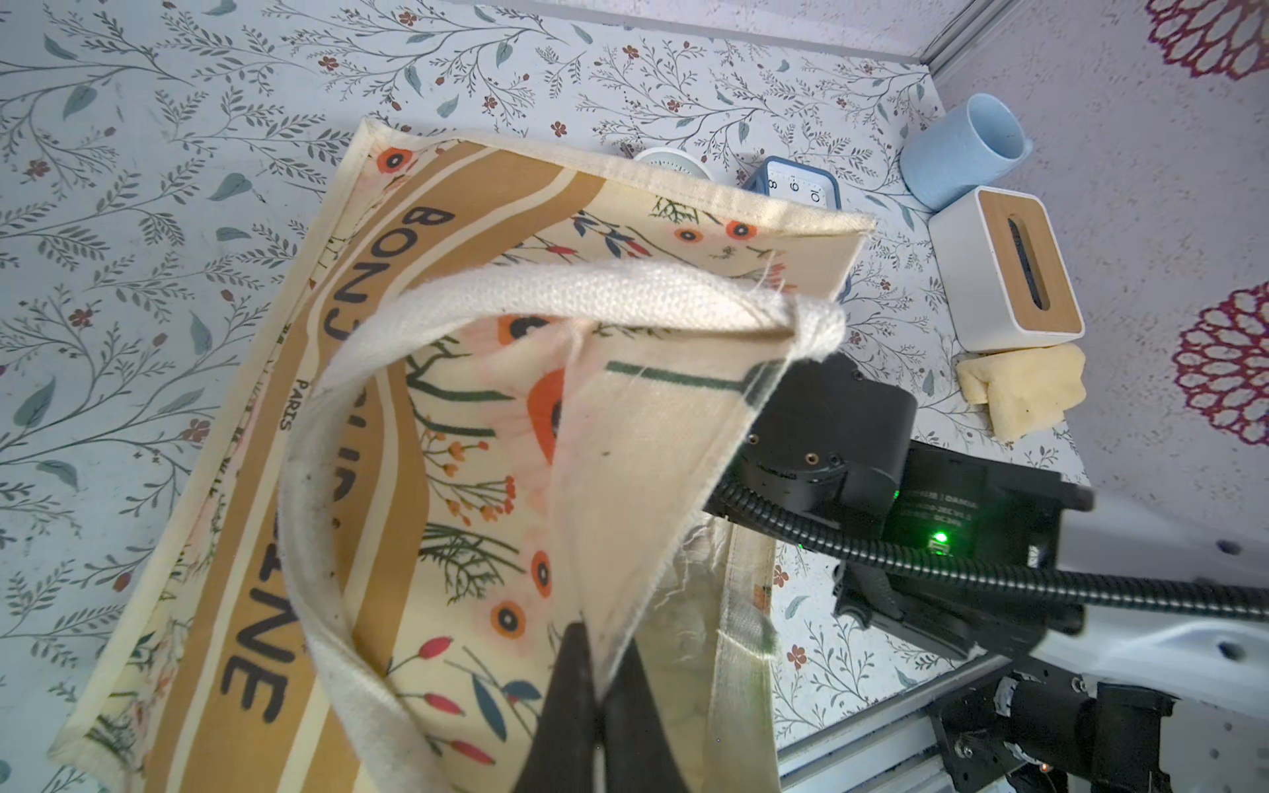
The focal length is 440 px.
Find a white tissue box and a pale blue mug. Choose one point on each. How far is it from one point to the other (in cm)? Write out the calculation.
White tissue box: at (1011, 299), depth ~ 50.2 cm
Pale blue mug: at (954, 158), depth ~ 52.9 cm
Gap across the image ~ 16.9 cm
Depth gap = 52.9 - 50.2 = 2.7 cm
Straight-line distance = sqrt(gap across the image**2 + depth gap**2) = sqrt(16.9**2 + 2.7**2) = 17.1 cm
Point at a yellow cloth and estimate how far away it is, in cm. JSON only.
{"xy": [1024, 384], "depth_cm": 50.4}
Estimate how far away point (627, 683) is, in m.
0.073
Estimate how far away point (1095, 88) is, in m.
0.560
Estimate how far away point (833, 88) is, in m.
0.567
